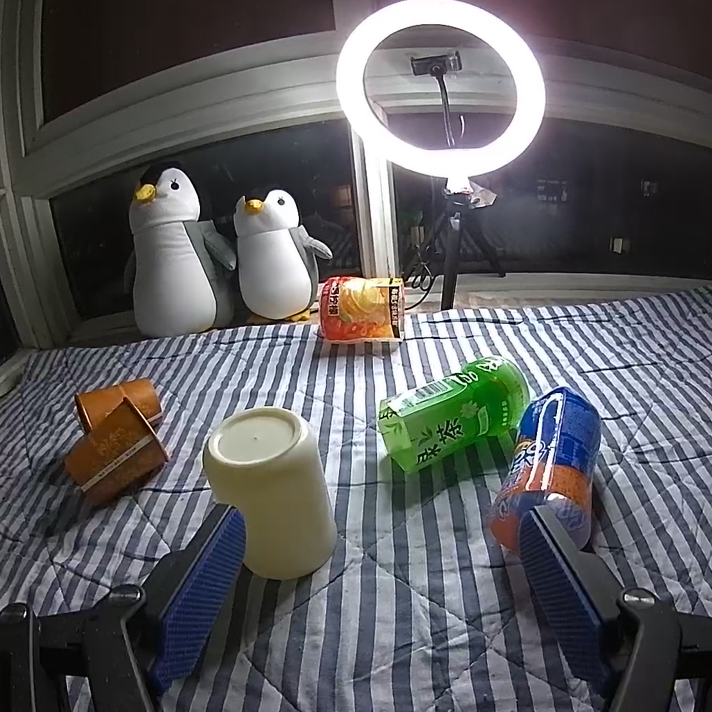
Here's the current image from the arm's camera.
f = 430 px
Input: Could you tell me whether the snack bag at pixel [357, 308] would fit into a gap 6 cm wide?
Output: no
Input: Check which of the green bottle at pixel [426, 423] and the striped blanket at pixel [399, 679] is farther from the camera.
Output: the green bottle
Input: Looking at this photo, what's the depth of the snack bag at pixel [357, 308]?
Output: around 49.8 cm
